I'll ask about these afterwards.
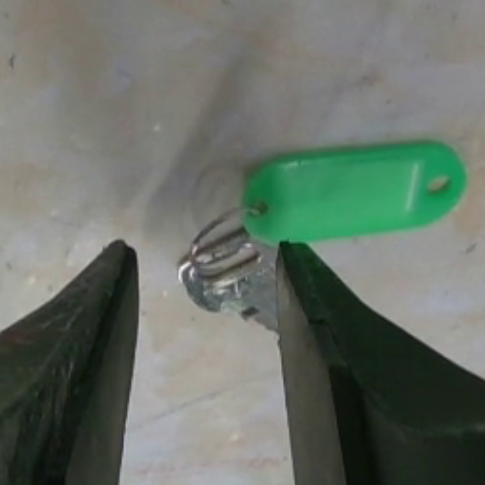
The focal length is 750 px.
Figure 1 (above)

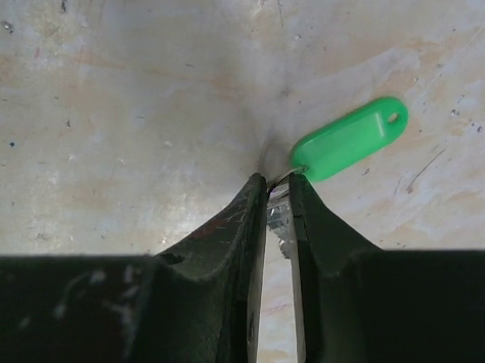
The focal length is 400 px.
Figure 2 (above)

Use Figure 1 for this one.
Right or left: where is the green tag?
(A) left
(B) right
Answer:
B
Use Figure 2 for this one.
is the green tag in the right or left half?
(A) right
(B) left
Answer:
A
